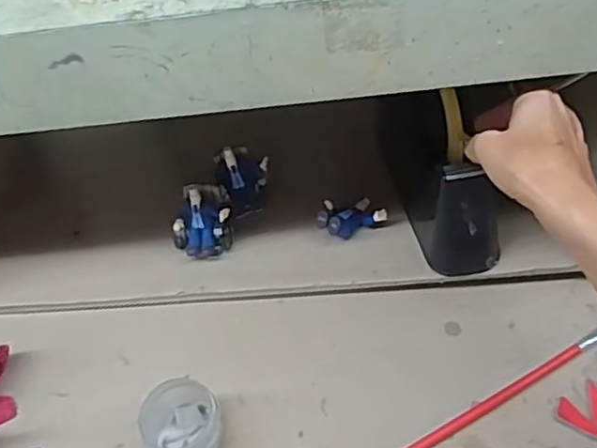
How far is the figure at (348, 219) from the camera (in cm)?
55.5
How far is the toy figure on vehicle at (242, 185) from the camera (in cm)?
58.4
